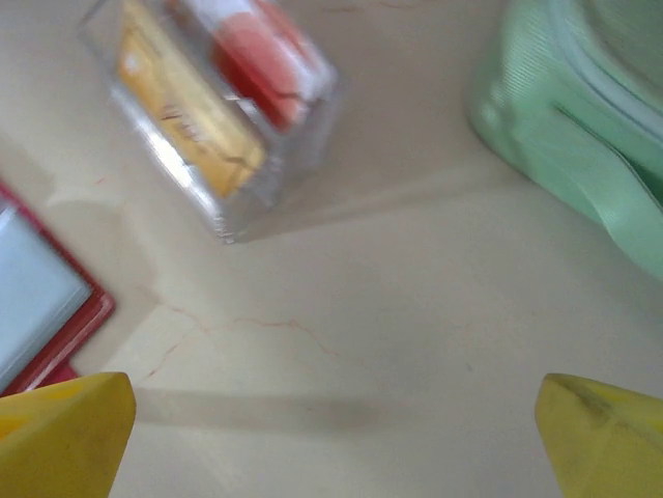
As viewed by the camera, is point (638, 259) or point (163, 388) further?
point (163, 388)

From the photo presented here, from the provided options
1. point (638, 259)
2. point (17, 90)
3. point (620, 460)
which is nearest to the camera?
point (620, 460)

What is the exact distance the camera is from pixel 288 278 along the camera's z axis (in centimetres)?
20.2

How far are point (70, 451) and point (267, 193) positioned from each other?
132 millimetres

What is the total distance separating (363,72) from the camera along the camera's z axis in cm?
20.8

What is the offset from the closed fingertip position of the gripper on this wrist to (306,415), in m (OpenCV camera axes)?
(-0.013, 0.047, 0.102)

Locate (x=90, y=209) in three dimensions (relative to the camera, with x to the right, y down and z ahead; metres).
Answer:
(-0.125, -0.021, 0.211)

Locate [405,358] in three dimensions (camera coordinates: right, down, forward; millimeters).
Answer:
(36, 52, 195)

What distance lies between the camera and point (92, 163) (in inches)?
8.37

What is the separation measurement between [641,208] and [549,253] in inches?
2.22

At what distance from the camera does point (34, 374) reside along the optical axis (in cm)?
19.9

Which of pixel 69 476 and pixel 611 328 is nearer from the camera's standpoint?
pixel 69 476

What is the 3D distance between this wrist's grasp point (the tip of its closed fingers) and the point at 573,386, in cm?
5.0

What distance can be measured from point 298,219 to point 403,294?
0.063 metres

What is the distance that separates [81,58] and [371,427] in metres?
0.244

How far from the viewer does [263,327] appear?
20.0cm

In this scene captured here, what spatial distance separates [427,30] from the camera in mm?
208

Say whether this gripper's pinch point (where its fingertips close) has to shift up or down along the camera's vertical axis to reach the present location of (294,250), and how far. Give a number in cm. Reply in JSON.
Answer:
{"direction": "up", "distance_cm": 3.3}

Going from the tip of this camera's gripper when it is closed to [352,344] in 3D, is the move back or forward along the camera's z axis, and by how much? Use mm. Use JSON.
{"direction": "forward", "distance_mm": 103}

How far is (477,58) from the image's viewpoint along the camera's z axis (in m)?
0.205

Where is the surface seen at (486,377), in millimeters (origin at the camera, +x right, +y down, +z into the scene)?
(74, 61, 192)

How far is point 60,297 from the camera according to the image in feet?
0.650

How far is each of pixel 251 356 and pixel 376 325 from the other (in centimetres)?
6.3

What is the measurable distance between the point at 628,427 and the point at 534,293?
0.137 metres

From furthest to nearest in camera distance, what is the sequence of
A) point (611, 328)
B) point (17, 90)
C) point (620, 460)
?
point (17, 90)
point (611, 328)
point (620, 460)

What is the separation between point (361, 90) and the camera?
8.17 inches

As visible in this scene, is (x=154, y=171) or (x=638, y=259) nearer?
(x=638, y=259)
